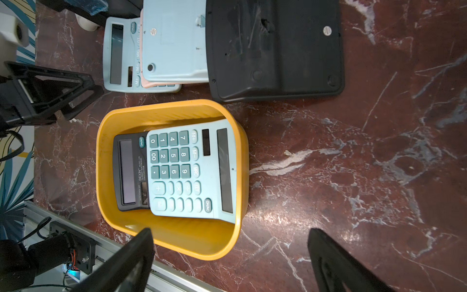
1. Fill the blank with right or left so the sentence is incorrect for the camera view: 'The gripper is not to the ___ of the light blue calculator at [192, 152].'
right
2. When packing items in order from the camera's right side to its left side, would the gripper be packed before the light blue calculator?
yes
